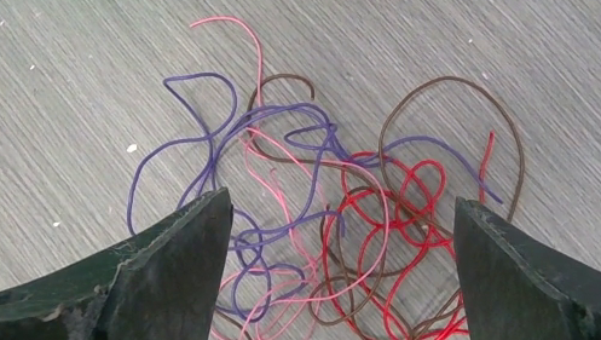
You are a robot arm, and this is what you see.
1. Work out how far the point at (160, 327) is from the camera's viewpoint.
Approx. 0.101 meters
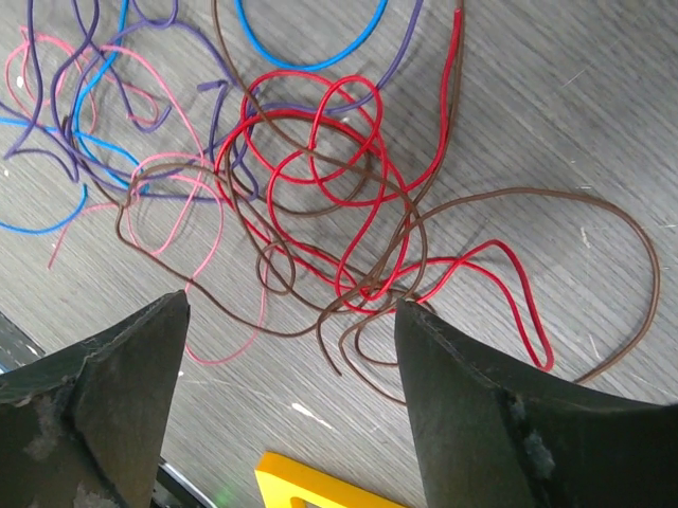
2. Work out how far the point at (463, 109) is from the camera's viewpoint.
Approx. 0.162 meters
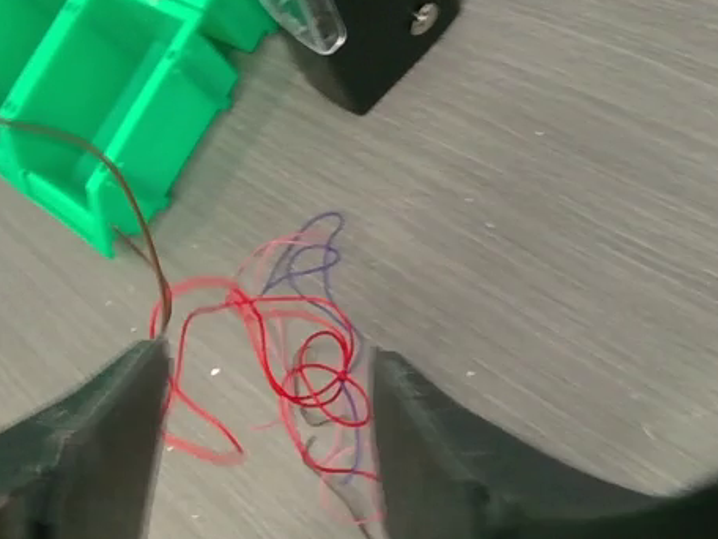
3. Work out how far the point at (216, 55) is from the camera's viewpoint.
Approx. 0.486 meters
